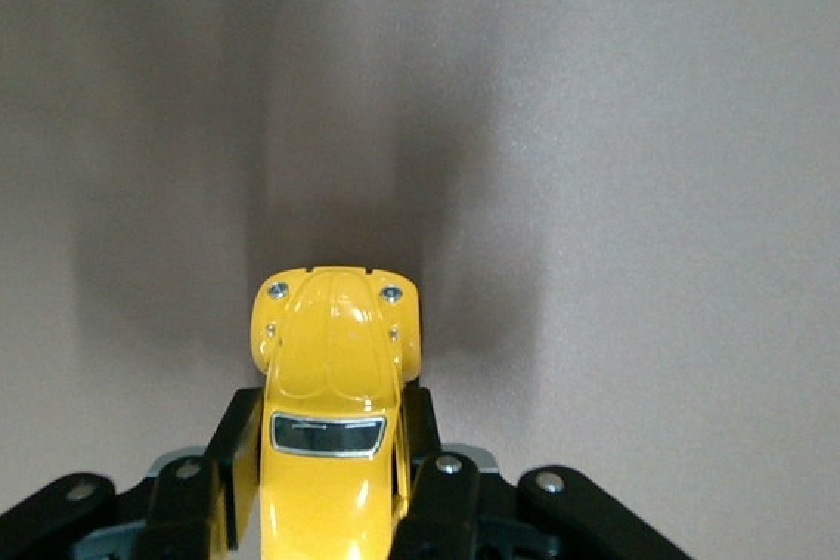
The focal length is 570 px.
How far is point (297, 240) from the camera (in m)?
0.168
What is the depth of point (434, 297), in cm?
16.8
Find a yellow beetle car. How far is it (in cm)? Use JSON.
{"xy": [335, 330], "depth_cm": 13.8}
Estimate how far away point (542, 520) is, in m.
0.101
